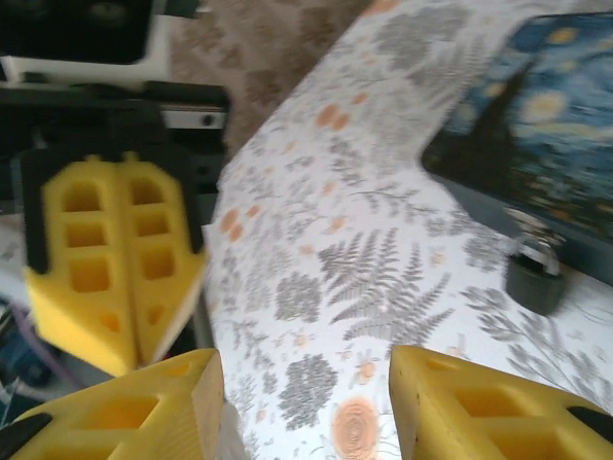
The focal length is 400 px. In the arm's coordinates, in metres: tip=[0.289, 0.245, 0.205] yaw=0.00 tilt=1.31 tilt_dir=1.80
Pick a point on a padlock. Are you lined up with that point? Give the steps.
Padlock: pixel (533, 275)
Spot straight below the gripper: below the picture
Gap right in the picture ≈ 0.041 m
Gap up in the picture ≈ 0.094 m
Picture right, in the arm's axes = (cos(yaw), sin(yaw)) = (cos(0.00), sin(0.00)) = (1.000, 0.000)
Picture up, in the arm's axes = (-sin(yaw), cos(yaw)) = (0.000, 1.000)
Move = gap right * picture right + gap up * picture up = 0.041 * (1.000, 0.000) + 0.094 * (0.000, 1.000) = (0.041, 0.094) m
Goal = tip + move = (0.289, 0.245) + (0.041, 0.094) = (0.330, 0.339) m
Length of the move = sqrt(0.041^2 + 0.094^2) = 0.103 m
Lined up (within 0.02 m)? 0.103 >= 0.02, so no
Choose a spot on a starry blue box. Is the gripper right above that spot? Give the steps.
Starry blue box: pixel (554, 110)
Spot straight below the gripper: below the picture
Gap right in the picture ≈ 0.092 m
Gap up in the picture ≈ 0.152 m
Picture right, in the arm's axes = (cos(yaw), sin(yaw)) = (cos(0.00), sin(0.00)) = (1.000, 0.000)
Picture up, in the arm's axes = (-sin(yaw), cos(yaw)) = (0.000, 1.000)
Move = gap right * picture right + gap up * picture up = 0.092 * (1.000, 0.000) + 0.152 * (0.000, 1.000) = (0.092, 0.152) m
Goal = tip + move = (0.289, 0.245) + (0.092, 0.152) = (0.381, 0.397) m
Length of the move = sqrt(0.092^2 + 0.152^2) = 0.178 m
Lined up (within 0.02 m)? 0.178 >= 0.02, so no
